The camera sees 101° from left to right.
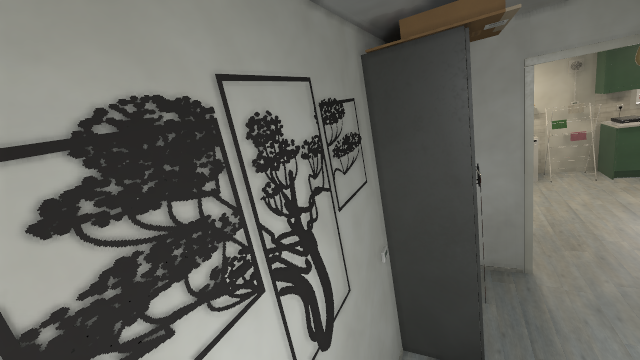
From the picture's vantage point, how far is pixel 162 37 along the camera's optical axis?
0.558 m

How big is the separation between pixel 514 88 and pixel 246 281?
279.3cm

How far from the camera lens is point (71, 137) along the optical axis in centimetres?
41.5

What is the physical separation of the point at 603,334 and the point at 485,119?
6.346 ft

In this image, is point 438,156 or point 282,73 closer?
point 282,73

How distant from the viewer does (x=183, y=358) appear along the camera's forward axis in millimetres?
562

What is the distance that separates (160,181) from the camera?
0.533 metres

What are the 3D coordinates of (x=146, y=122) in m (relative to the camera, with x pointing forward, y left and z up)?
(0.515, 0.335, 0.111)

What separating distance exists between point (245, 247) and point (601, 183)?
6168 mm

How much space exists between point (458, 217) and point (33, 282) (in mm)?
1858

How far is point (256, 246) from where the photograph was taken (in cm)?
77.2

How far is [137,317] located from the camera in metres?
0.484

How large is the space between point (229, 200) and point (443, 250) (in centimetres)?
161.6

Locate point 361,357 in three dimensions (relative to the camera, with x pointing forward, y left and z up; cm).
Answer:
(143.8, -22.4, -95.7)

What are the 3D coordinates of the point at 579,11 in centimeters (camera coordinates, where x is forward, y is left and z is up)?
(207.6, -202.0, 131.2)

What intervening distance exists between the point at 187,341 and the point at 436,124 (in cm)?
157.5

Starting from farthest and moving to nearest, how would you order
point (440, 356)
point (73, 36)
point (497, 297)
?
point (497, 297) → point (440, 356) → point (73, 36)

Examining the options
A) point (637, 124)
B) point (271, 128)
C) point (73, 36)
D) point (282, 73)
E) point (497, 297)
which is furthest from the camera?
point (637, 124)

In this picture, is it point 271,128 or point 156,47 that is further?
point 271,128

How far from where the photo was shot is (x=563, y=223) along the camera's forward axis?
3562 mm

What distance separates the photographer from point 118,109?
1.556ft

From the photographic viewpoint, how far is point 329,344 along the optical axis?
1.117 meters

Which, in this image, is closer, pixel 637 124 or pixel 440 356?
pixel 440 356
